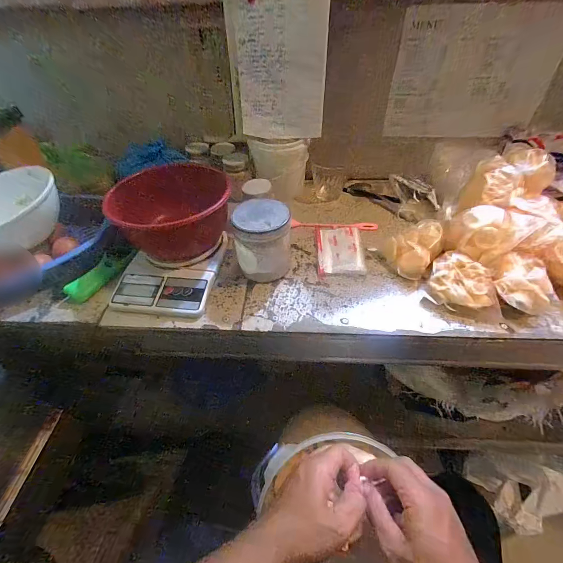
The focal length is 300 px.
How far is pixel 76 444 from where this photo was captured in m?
0.599

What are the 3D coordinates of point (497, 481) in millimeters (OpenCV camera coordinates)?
(538, 498, 743)

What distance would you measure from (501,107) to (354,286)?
49.0cm

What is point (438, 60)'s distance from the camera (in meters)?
0.557

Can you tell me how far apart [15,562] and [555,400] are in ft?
3.179

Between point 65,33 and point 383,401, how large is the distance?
3.375ft

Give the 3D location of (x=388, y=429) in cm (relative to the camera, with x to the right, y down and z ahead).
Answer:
(25.7, 35.6, 71.6)

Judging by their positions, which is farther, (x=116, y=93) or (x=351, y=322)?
(x=116, y=93)

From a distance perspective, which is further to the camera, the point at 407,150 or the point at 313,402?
the point at 313,402

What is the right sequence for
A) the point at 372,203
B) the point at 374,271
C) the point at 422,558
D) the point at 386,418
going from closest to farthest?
the point at 422,558 < the point at 374,271 < the point at 372,203 < the point at 386,418

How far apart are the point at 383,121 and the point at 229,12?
13.58 inches

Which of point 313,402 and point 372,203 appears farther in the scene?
point 313,402

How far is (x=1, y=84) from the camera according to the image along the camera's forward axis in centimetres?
59.0

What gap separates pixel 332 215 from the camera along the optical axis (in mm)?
618

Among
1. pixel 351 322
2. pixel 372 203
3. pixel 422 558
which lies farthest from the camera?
pixel 372 203

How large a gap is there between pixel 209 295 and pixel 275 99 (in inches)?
14.46

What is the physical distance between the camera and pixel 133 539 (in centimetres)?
64.4

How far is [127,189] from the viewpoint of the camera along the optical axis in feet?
1.611

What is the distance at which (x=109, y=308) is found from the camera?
0.455m

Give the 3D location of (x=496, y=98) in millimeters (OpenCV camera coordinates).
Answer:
(423, -360, 588)

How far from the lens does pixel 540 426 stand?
1.830ft

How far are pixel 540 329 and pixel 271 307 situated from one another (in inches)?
14.74

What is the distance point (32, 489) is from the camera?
20.73 inches
